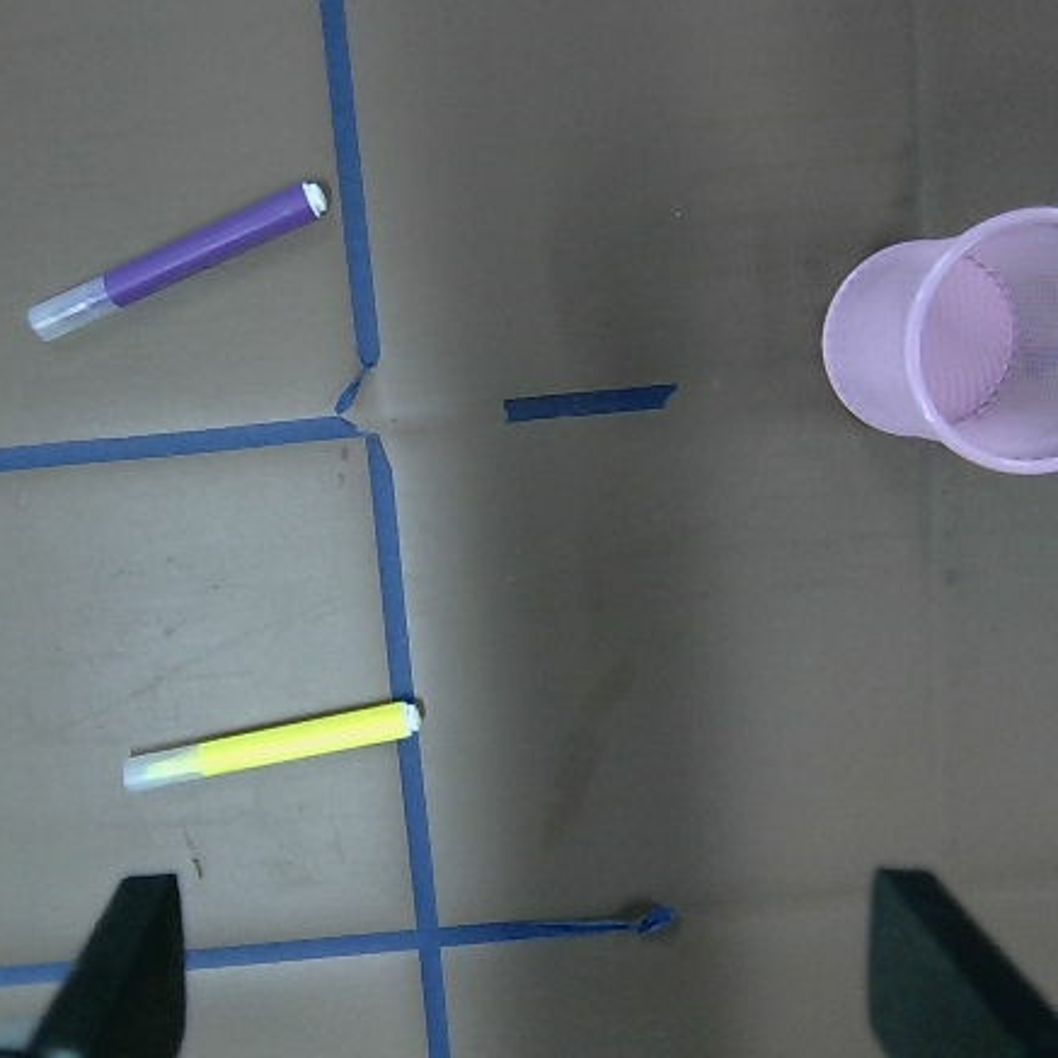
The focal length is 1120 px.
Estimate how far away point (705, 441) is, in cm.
48.4
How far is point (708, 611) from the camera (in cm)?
49.4
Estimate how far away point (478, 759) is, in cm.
50.4
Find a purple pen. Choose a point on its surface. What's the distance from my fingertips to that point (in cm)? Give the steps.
Where the fingertips would meet: pixel (531, 883), depth ≈ 16.0 cm
Purple pen: pixel (301, 204), depth ≈ 46.1 cm
Ahead = object depth − fingertip depth = 46.1 − 16.0 = 30.1 cm
Right of the fingertips ≈ -7.2 cm
Down from the fingertips ≈ -17.0 cm
Distance = √(ahead² + right² + down²) = √(30.1² + (-7.2)² + (-17.0)²) = 35.3 cm
